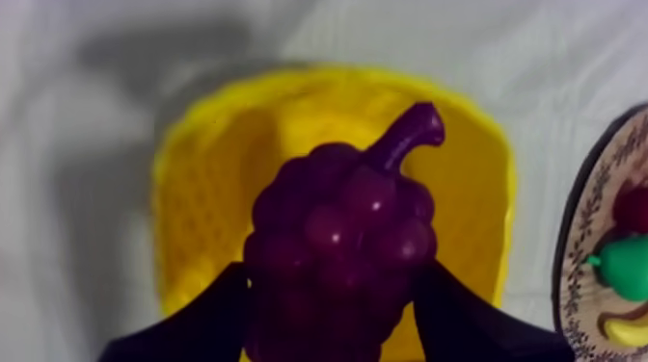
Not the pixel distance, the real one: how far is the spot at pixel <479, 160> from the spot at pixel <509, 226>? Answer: Approximately 4.2cm.
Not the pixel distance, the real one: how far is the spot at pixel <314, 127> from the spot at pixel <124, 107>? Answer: Approximately 15.8cm.
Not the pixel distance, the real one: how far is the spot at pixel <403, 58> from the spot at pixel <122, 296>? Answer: Approximately 31.5cm.
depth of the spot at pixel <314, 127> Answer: Approximately 26.9cm.
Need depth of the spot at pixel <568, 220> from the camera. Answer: Approximately 29.4cm.
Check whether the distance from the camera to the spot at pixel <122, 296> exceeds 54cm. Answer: No.
